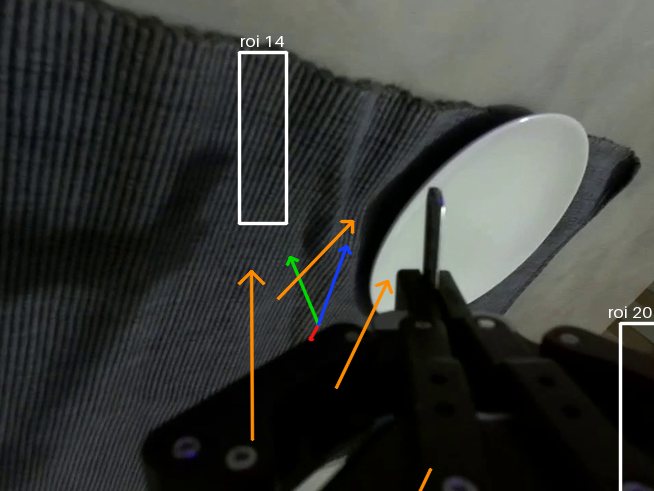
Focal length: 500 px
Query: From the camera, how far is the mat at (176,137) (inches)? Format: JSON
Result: {"value_in": 6.1}
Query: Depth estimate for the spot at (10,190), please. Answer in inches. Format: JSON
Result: {"value_in": 5.6}
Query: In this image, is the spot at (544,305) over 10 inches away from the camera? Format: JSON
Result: {"value": true}
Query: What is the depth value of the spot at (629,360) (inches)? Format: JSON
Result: {"value_in": 4.3}
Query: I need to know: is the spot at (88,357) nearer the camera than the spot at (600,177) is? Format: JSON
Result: {"value": true}
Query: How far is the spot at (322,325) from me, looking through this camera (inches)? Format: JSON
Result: {"value_in": 10.3}
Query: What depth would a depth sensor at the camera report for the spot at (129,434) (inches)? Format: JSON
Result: {"value_in": 9.8}
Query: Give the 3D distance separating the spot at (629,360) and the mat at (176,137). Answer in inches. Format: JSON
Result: {"value_in": 5.3}
